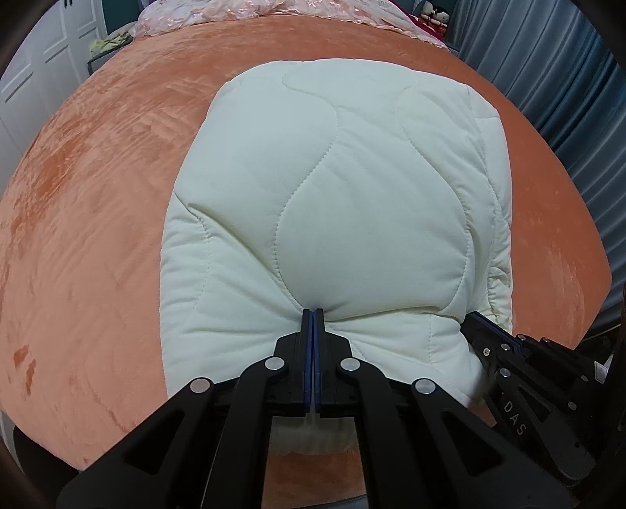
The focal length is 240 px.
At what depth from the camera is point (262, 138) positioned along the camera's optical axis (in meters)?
0.120

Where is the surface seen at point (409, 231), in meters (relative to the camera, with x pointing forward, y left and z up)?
(0.116, -0.049, 0.012)

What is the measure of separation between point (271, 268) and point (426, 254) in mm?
80

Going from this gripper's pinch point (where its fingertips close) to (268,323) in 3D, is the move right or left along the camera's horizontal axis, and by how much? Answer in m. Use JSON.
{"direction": "left", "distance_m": 0.021}

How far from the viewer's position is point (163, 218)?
0.662 ft

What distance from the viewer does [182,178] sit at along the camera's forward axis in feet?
0.418

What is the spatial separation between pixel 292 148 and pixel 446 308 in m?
0.124

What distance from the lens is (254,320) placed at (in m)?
0.110

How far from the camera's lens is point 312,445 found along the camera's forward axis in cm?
8.9

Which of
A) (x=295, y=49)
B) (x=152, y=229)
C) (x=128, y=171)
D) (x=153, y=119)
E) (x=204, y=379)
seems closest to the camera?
(x=204, y=379)

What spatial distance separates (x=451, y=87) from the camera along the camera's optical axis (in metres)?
0.133

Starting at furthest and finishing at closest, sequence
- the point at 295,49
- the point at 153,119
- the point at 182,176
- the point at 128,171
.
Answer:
1. the point at 295,49
2. the point at 153,119
3. the point at 128,171
4. the point at 182,176

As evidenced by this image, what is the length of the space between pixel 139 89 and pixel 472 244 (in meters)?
0.621

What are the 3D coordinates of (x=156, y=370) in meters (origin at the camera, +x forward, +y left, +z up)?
(0.141, 0.121, -0.089)

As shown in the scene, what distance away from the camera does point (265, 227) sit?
0.379 feet

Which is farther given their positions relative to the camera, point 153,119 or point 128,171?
point 153,119

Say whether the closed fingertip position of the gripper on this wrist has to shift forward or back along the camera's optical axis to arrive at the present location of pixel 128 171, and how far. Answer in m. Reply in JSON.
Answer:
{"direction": "forward", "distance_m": 0.093}

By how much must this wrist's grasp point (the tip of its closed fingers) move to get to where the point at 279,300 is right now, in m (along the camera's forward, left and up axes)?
(-0.015, 0.016, 0.012)

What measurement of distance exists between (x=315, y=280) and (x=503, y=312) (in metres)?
0.151

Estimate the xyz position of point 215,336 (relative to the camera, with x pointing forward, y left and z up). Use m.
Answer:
(0.105, 0.047, -0.040)

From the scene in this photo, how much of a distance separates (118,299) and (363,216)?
212 mm

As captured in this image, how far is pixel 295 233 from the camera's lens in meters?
0.115

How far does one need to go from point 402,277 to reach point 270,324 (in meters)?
0.069

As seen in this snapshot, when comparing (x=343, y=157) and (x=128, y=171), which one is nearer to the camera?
(x=343, y=157)

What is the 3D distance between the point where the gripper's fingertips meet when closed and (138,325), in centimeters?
14.8

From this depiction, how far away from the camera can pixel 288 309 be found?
4.57 inches
